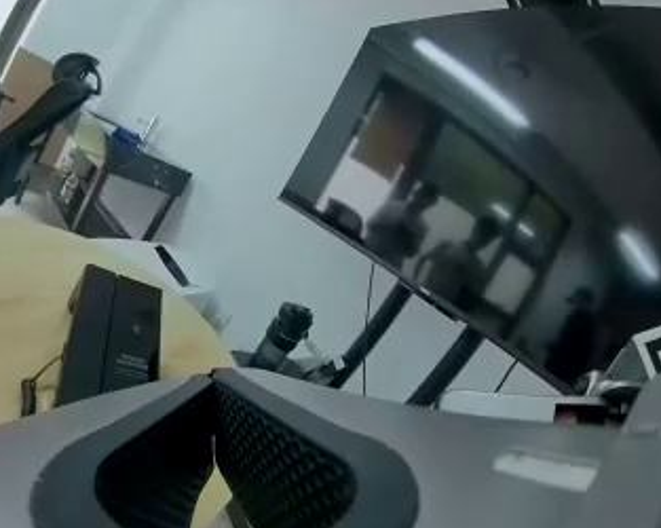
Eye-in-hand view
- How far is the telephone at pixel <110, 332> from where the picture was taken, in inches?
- That's 11.8 inches.
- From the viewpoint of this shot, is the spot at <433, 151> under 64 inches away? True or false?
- True.
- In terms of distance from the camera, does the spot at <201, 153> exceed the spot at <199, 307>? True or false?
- True.
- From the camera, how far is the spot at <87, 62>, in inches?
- The spot at <87, 62> sits about 29.1 inches away.
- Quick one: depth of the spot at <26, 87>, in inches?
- Roughly 44.3 inches from the viewpoint.
